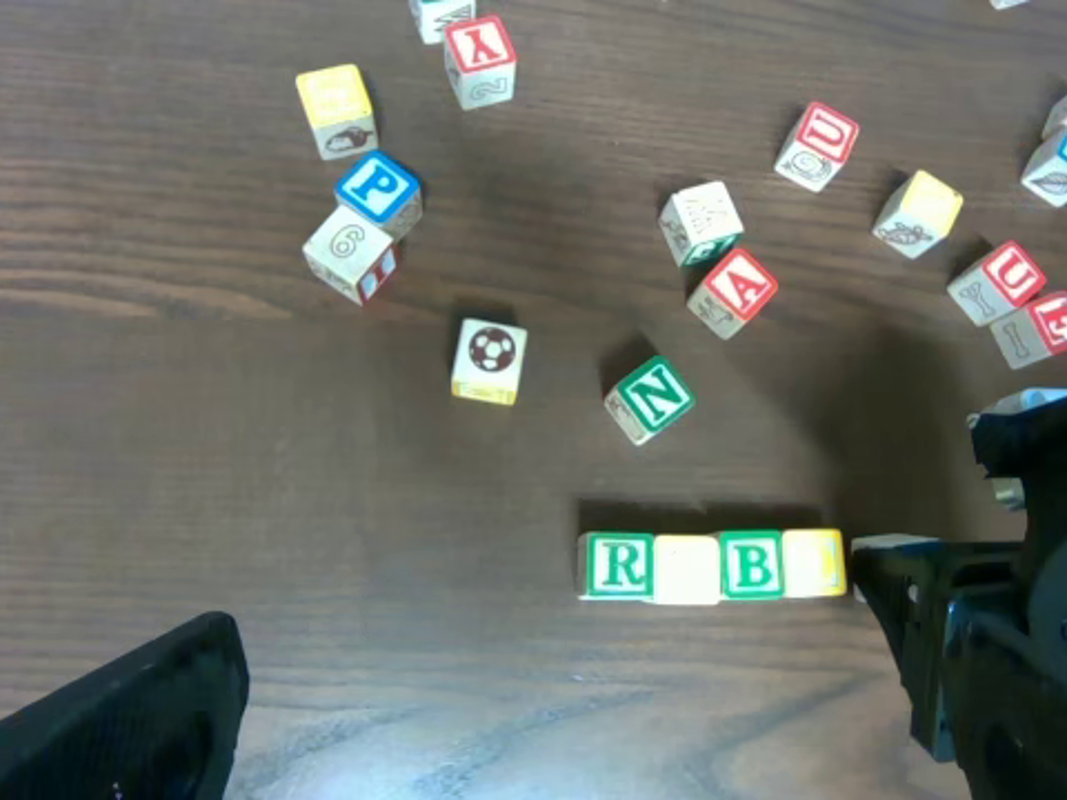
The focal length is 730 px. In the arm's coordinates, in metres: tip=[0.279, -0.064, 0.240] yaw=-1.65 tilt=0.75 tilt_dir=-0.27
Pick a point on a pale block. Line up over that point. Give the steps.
Pale block: pixel (703, 230)
Where the gripper would land: (486, 618)
Error right in the image ≈ 0.097 m
Error up in the image ≈ 0.188 m
Image right, in the arm's axes = (cos(yaw), sin(yaw)) = (cos(-1.65), sin(-1.65)) = (-0.079, -0.997)
Image up, in the arm's axes = (-sin(yaw), cos(yaw)) = (0.997, -0.079)
Move = error right × image right + error up × image up = 0.097 × (-0.079, -0.997) + 0.188 × (0.997, -0.079) = (0.180, -0.112) m
Goal = tip + move = (0.279, -0.064) + (0.180, -0.112) = (0.459, -0.176) m
Length of the move = √(0.180² + (-0.112)²) = 0.212 m
Lined up before moving (within 0.02 m)? 0.212 ≥ 0.02, so no
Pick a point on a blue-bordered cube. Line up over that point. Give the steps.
Blue-bordered cube: pixel (376, 190)
Where the gripper would land: (486, 618)
Error right in the image ≈ -0.062 m
Error up in the image ≈ 0.193 m
Image right, in the arm's axes = (cos(yaw), sin(yaw)) = (cos(-1.65), sin(-1.65)) = (-0.079, -0.997)
Image up, in the arm's axes = (-sin(yaw), cos(yaw)) = (0.997, -0.079)
Move = error right × image right + error up × image up = -0.062 × (-0.079, -0.997) + 0.193 × (0.997, -0.079) = (0.197, 0.047) m
Goal = tip + move = (0.279, -0.064) + (0.197, 0.047) = (0.476, -0.017) m
Length of the move = √(0.197² + 0.047²) = 0.203 m
Lined up before moving (within 0.02 m)? 0.203 ≥ 0.02, so no
